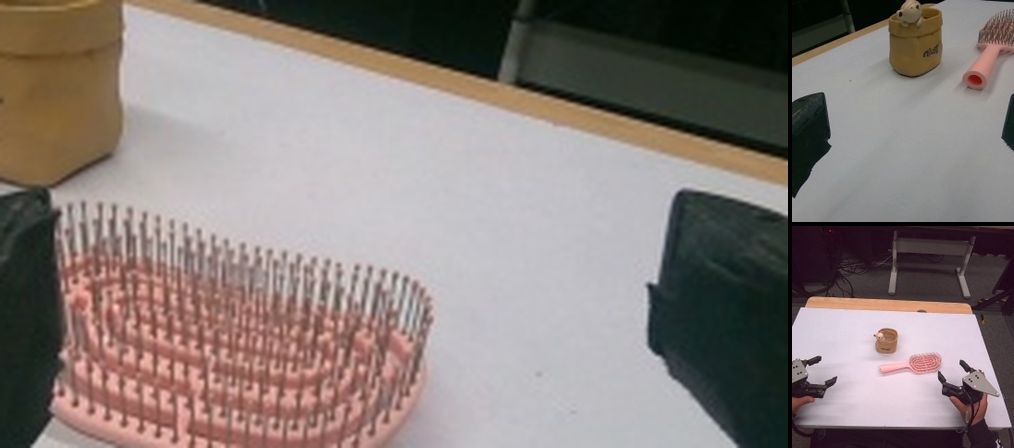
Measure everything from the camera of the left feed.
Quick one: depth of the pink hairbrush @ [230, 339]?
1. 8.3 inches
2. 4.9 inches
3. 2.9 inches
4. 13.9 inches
1
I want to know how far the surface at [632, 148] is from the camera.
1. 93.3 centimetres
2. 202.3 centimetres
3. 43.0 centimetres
3
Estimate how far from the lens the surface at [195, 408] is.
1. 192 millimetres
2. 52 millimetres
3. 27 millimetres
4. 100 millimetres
1
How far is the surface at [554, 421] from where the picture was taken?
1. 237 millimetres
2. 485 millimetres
1
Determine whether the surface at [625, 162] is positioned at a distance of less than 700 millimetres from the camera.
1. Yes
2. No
1
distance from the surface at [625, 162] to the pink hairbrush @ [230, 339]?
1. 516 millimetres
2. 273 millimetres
2
